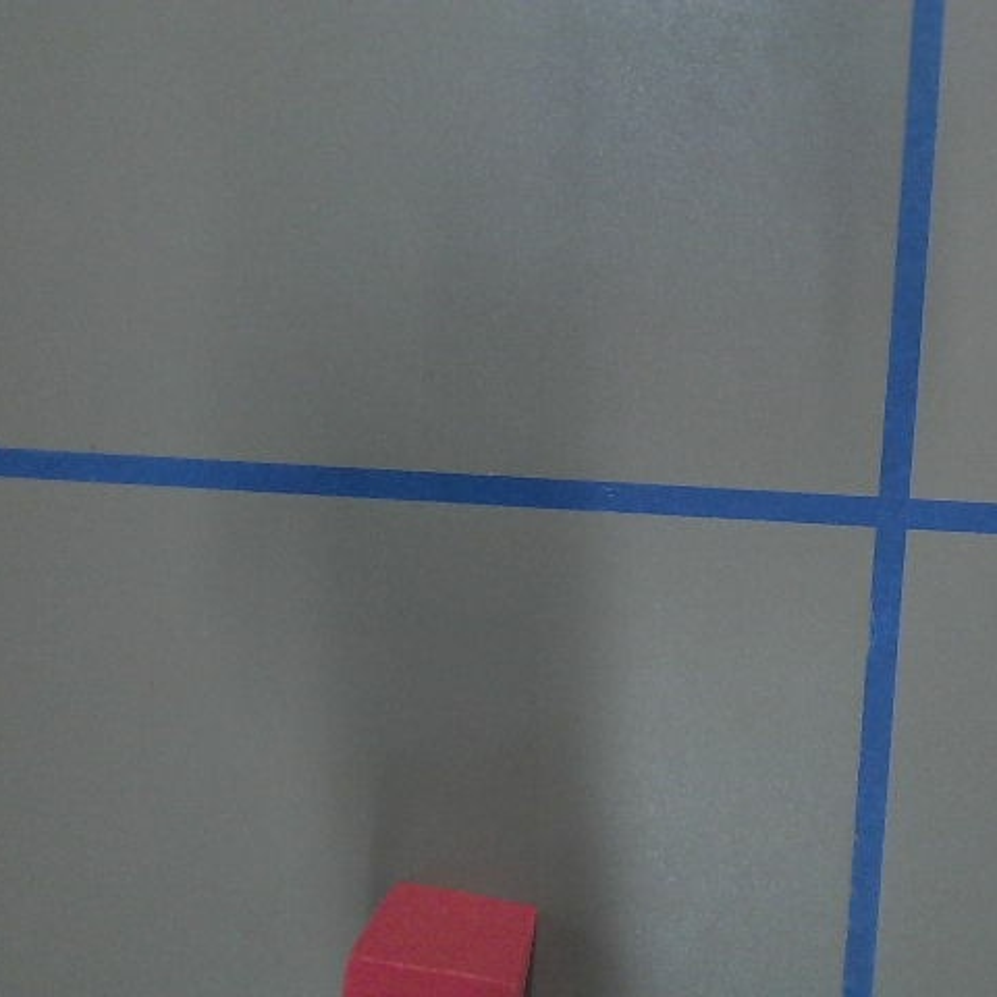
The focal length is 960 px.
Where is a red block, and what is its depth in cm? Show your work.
Position in the image: (433, 944)
Opposite edges: (358, 940), (532, 940)
Apparent size = 532 - 358 = 174 px
Physical size: about 5.4 cm
Distance from the camera = focal length * physical size / apparent size = 960 * 5.4 / 174 = 29.8 cm
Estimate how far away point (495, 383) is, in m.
0.320
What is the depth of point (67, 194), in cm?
32.3
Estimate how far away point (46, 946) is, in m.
0.332
